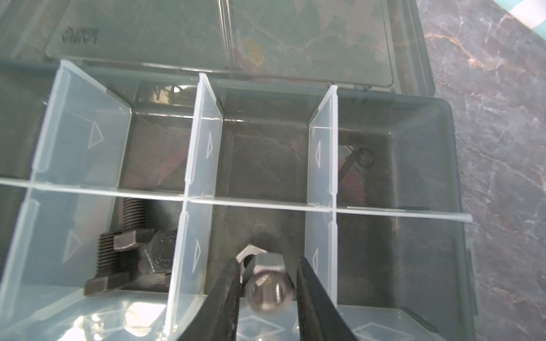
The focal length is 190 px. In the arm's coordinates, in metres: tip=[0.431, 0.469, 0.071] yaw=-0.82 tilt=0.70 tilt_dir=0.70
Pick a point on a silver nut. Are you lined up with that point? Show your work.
Silver nut: at (268, 287)
Going straight down, the gripper lands at: (266, 272)
Gap right in the image ≈ 0.000 m
Gap up in the image ≈ -0.003 m
Image right, in the arm's axes = (cos(yaw), sin(yaw)) = (cos(-0.82), sin(-0.82)) = (0.682, -0.731)
Image up, in the arm's axes = (-sin(yaw), cos(yaw)) = (0.731, 0.682)
Move = gap right × image right + gap up × image up = 0.000 × (0.682, -0.731) + (-0.003) × (0.731, 0.682) = (-0.002, -0.002) m
New position = tip + move = (0.431, 0.469) + (-0.002, -0.002) = (0.429, 0.467) m
Distance to move = √((-0.002)² + (-0.002)²) = 0.003 m
Lined up (within 0.02 m)? 0.003 < 0.02, so yes
